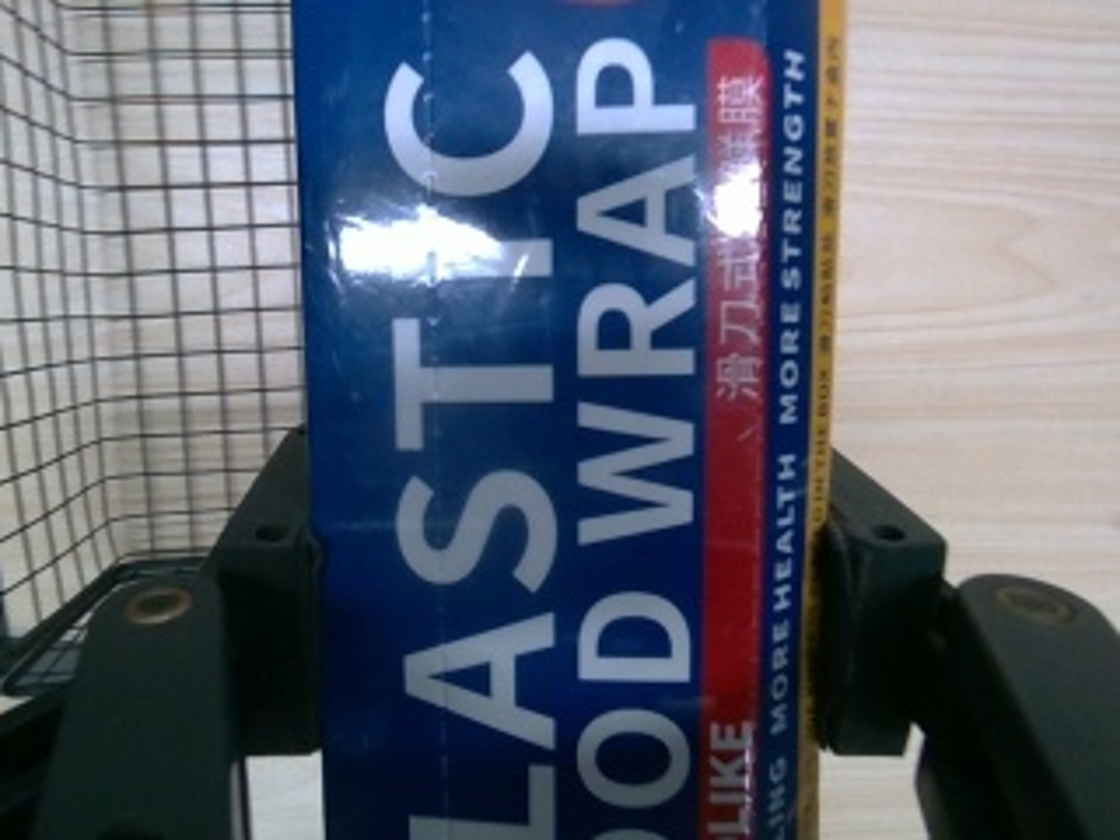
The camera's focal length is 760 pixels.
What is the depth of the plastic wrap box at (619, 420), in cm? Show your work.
Real size ≈ 4.9 cm
Edge pixels: (309, 420), (824, 420)
Apparent size = 824 − 309 = 515 px
Depth = focal length × real size ÷ apparent size = 760 × 4.9 ÷ 515 = 7.2 cm
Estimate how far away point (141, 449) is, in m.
0.245
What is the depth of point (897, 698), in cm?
7.4
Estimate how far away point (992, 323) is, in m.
0.264
